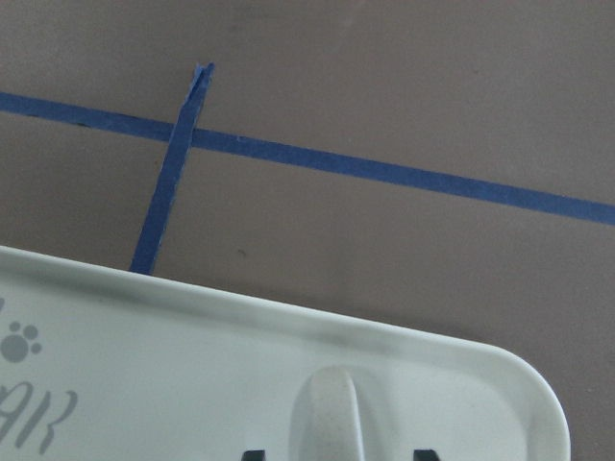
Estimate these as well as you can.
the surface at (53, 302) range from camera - 184 mm
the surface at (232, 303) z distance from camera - 180 mm
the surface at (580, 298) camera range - 196 mm
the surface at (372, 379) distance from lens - 180 mm
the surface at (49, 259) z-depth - 181 mm
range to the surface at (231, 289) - 191 mm
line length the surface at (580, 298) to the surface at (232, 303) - 151 mm
